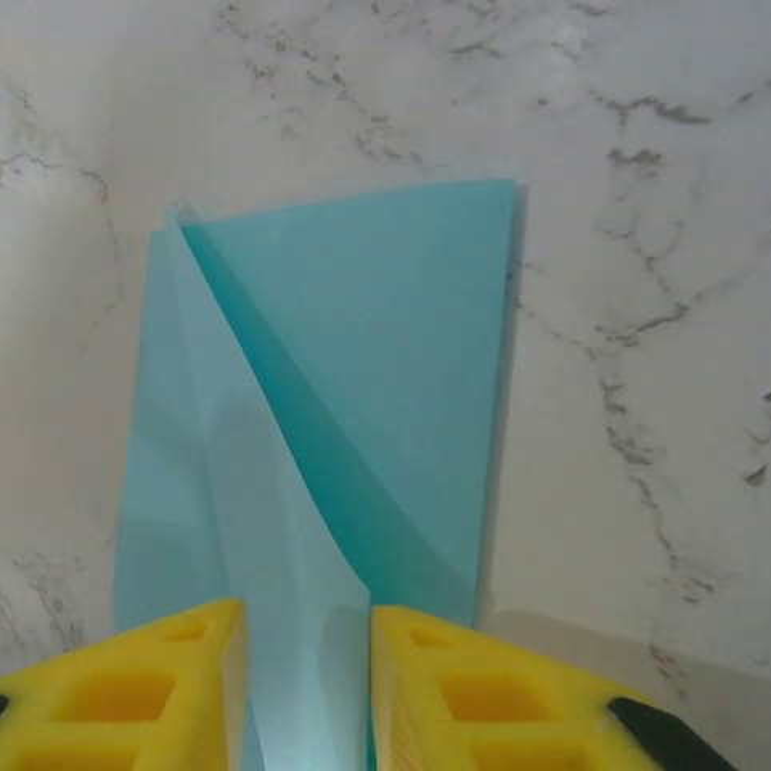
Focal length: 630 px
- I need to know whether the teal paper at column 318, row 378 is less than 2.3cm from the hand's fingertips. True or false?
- false
